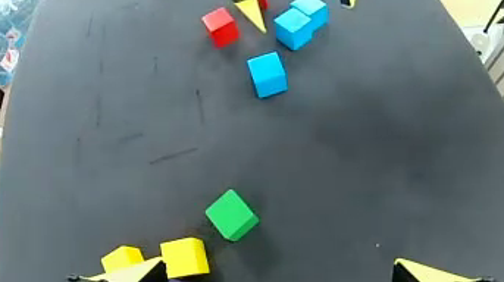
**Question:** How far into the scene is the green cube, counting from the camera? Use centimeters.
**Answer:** 24.6 cm

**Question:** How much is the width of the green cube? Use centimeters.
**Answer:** 3.2 cm

